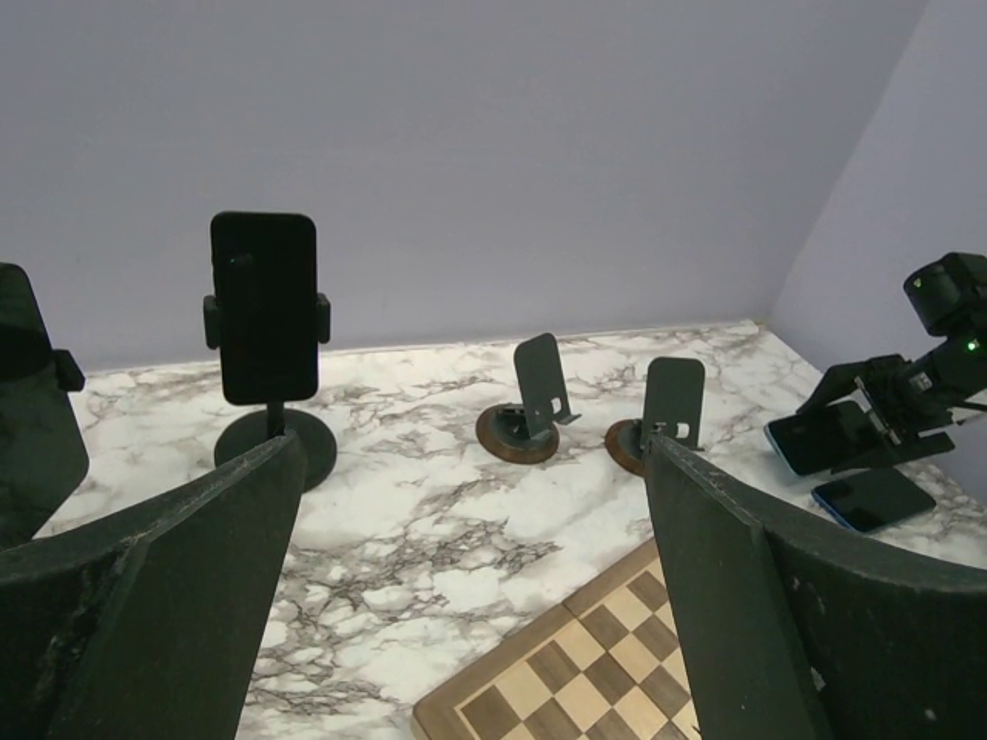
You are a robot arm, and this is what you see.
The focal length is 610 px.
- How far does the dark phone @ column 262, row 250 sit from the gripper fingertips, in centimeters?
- roughly 33.5 cm
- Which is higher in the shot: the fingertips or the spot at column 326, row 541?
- the fingertips
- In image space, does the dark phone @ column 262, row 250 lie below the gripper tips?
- no
